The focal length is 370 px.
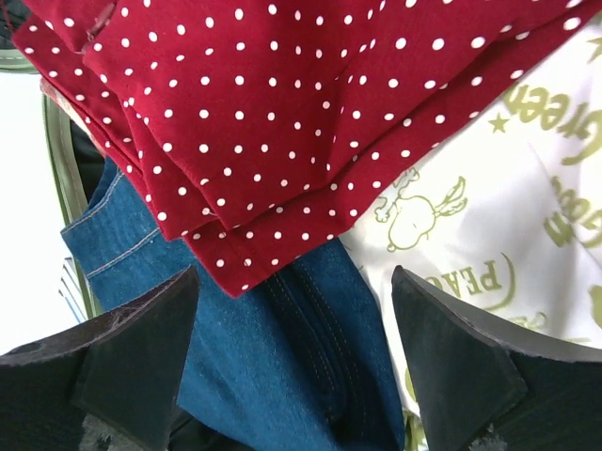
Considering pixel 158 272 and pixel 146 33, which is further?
pixel 158 272

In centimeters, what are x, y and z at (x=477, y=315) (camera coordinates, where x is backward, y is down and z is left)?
(-9.5, 2.3, -4.6)

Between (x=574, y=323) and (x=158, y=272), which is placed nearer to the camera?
(x=574, y=323)

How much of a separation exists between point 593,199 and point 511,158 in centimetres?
3.0

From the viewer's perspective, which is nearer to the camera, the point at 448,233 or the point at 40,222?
the point at 448,233

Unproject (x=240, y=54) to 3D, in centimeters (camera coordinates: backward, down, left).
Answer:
(-13.3, -6.3, 2.1)

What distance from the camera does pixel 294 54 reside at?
136 millimetres

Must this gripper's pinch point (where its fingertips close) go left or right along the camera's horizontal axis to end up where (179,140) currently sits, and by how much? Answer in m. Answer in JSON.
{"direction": "left", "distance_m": 0.042}

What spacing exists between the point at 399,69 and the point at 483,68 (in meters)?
0.028

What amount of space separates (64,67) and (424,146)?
0.170 metres

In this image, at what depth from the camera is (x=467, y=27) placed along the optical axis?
112mm

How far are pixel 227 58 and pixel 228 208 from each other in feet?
0.181

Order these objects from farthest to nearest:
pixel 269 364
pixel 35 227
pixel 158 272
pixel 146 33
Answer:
1. pixel 35 227
2. pixel 158 272
3. pixel 269 364
4. pixel 146 33

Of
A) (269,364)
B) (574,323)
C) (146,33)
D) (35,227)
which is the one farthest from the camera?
(35,227)

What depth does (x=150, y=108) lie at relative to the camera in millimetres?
136

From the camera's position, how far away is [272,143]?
14.3cm

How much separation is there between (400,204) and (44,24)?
195 millimetres

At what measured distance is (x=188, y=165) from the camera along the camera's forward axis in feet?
0.444

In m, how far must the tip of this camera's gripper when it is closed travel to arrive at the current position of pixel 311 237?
0.023

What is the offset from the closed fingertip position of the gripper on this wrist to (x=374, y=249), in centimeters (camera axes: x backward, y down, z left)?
(-3.4, -0.9, -3.9)

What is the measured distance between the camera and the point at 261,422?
0.619ft

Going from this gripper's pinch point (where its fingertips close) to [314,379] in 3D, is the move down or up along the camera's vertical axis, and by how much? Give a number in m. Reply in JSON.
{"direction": "down", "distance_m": 0.053}

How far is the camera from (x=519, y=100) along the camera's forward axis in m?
0.121

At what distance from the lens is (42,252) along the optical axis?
62.5 cm

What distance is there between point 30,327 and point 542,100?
2.792ft

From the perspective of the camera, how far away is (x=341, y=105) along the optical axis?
0.480ft

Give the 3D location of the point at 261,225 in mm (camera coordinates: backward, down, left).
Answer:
(-160, 0, 16)
